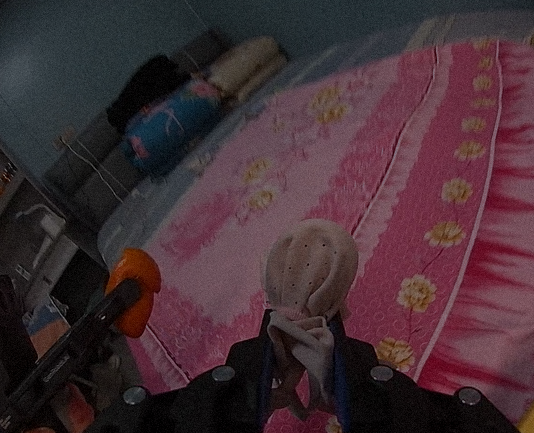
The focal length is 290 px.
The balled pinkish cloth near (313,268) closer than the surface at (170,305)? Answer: yes
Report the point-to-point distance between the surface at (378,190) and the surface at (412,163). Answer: 0.079m
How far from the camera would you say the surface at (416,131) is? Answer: 0.502m
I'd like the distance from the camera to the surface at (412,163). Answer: 0.459m
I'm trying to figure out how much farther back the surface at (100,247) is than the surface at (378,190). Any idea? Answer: 1.135m
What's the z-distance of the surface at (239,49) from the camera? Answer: 1.864m
